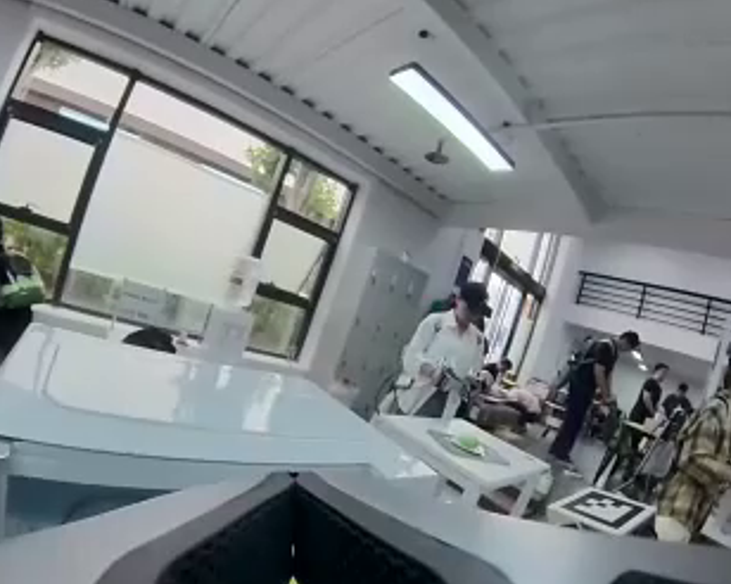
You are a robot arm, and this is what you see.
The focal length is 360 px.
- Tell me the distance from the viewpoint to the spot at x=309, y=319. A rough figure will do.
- 409 centimetres or so.
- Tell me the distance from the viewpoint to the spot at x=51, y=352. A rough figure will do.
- 28 centimetres or so.
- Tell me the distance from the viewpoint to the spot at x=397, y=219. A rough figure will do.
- 427 centimetres or so.
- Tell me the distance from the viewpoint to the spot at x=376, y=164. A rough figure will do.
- 379 centimetres or so.
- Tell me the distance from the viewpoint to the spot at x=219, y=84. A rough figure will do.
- 270 centimetres or so.
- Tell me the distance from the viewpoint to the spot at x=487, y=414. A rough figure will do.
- 410 centimetres or so.
